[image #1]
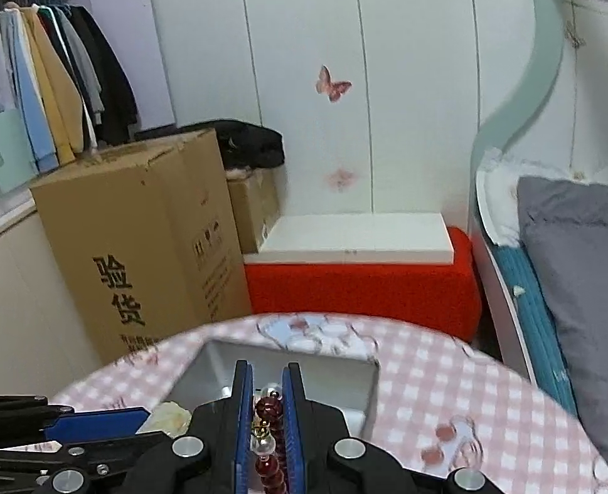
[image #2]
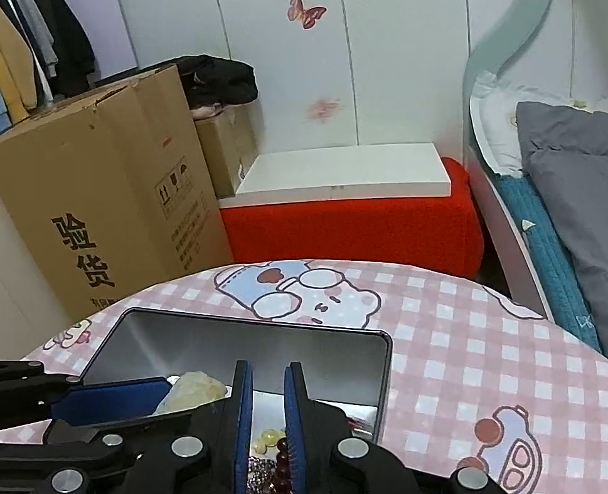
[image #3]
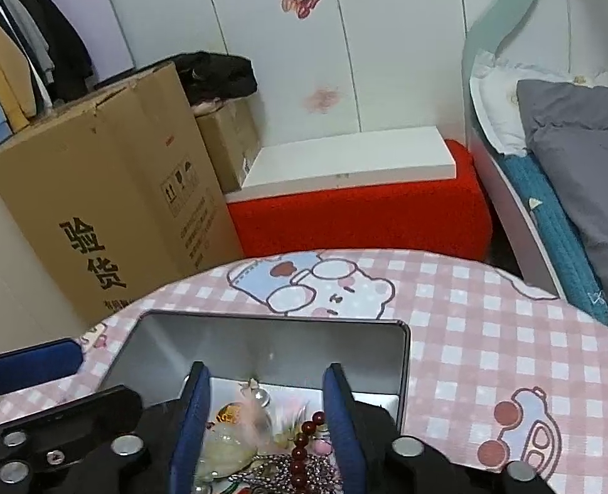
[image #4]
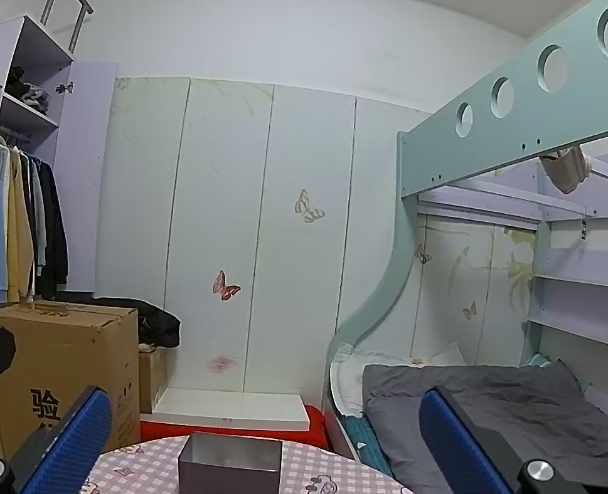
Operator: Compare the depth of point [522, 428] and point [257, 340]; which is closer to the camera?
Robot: Point [522, 428]
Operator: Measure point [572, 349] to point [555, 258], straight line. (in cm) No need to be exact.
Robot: 49 cm
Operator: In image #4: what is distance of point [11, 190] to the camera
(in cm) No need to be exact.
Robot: 110 cm
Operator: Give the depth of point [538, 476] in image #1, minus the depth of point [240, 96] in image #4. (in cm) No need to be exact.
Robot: -150 cm
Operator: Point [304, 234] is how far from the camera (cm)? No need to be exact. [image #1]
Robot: 136 cm
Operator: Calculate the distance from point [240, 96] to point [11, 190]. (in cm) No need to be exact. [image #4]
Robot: 109 cm
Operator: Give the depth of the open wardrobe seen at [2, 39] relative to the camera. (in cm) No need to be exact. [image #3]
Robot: 73 cm
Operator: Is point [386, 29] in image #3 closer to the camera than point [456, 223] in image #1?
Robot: Yes
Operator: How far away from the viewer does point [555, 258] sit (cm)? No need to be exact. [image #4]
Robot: 178 cm
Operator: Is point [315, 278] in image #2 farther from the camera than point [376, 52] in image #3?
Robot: No
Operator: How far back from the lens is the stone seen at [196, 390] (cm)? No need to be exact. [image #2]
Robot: 16 cm
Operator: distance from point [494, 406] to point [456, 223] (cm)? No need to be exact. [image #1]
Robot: 123 cm
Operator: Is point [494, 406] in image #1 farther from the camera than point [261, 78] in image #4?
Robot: No
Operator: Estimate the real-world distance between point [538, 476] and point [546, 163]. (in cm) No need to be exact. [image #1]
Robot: 132 cm
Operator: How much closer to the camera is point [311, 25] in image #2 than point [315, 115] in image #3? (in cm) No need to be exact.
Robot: 19 cm
